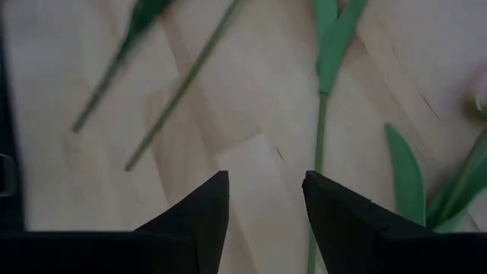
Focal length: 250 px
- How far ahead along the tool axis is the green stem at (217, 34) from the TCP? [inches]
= 5.2
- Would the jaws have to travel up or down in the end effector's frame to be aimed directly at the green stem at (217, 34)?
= up
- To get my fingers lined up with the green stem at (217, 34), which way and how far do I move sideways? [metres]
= left 0.035
